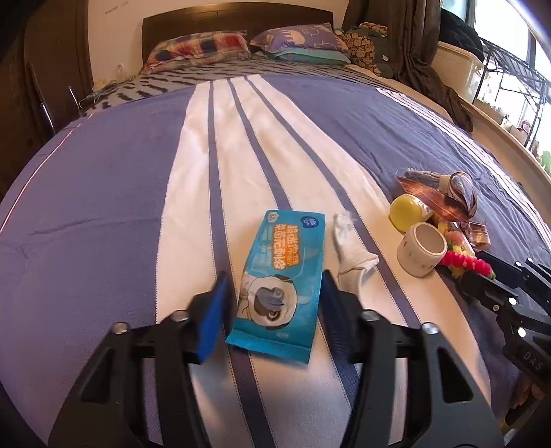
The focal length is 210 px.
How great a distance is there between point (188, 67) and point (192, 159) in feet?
3.726

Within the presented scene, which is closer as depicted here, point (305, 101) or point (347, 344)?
point (347, 344)

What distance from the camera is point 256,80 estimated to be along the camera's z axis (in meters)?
0.510

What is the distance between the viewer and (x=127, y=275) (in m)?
0.119

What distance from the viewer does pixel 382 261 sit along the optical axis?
0.136 meters

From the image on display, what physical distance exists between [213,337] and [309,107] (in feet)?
1.247

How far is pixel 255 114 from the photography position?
1.019 ft

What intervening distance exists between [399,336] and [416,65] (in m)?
1.465

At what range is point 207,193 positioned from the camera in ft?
0.585

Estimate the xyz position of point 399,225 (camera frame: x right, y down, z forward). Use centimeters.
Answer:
(10.1, 0.3, 15.5)

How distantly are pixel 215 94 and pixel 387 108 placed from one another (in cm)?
42.9

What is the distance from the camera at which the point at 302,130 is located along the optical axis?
0.267m

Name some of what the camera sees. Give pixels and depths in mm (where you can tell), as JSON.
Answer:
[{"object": "blue wet-wipe packet", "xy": [285, 248], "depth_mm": 117}, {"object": "striped bedspread", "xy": [103, 192], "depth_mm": 176}, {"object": "crumpled white cloth", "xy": [351, 255], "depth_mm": 131}, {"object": "metal rack", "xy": [509, 78]}]

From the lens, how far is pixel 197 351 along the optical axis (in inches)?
2.35

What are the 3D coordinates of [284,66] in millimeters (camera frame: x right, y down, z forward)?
(41, -732, 803)

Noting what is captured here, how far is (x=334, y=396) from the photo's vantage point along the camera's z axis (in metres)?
0.079

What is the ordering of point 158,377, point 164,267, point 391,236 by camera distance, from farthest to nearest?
point 391,236 > point 164,267 > point 158,377

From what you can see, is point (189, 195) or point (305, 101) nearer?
point (189, 195)
